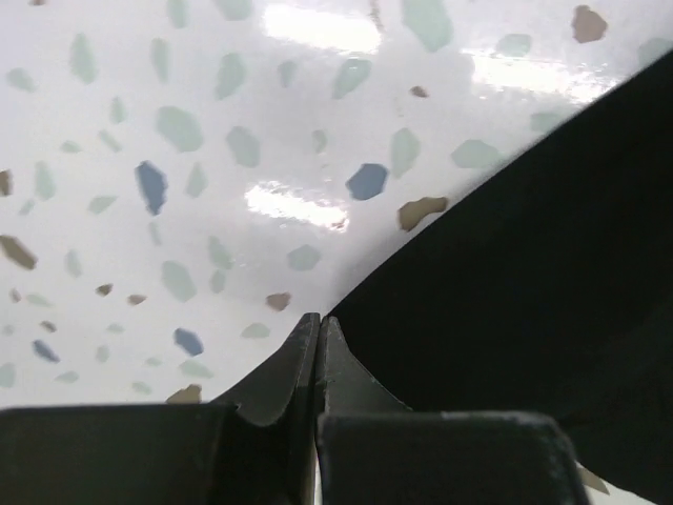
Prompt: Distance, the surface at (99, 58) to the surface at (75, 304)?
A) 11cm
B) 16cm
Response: A

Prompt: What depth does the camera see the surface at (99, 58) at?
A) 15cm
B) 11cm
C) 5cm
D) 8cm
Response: A

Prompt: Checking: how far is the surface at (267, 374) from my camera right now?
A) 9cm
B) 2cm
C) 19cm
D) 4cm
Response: A

